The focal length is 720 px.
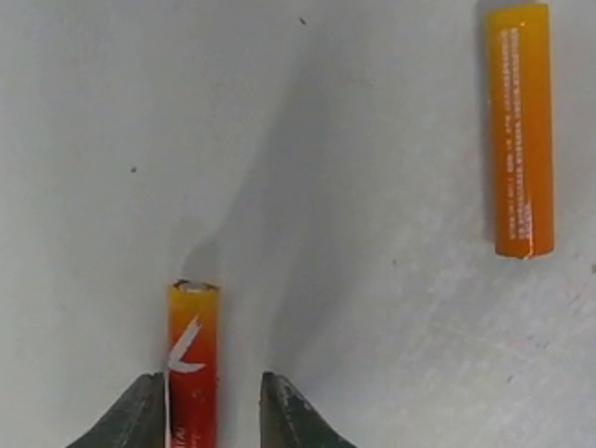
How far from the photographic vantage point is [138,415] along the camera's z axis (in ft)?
0.367

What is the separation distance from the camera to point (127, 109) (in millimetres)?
140

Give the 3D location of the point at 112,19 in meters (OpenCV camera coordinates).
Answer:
(-0.035, -0.039, 0.138)

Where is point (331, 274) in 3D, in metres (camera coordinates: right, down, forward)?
(0.006, 0.010, 0.144)

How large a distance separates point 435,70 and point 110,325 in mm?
81

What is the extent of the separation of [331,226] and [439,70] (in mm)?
34

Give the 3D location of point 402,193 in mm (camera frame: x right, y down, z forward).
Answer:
(19, -5, 141)

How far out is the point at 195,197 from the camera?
143 mm

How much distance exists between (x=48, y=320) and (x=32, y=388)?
0.055 ft

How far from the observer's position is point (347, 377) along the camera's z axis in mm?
147

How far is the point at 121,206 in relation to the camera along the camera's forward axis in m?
0.143

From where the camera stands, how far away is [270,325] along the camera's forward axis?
14.6 cm

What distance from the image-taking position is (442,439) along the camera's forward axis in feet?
0.488

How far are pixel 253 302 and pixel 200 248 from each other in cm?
1.5

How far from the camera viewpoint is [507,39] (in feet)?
0.421

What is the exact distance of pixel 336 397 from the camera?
0.486ft

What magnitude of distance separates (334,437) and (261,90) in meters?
0.067

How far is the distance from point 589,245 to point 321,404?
0.197 ft
